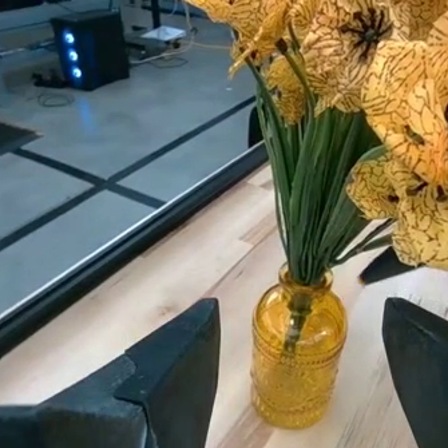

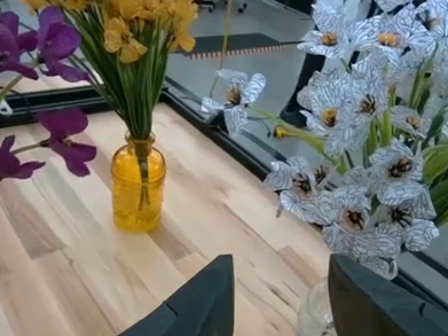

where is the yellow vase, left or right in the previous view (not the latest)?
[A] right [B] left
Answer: [A]
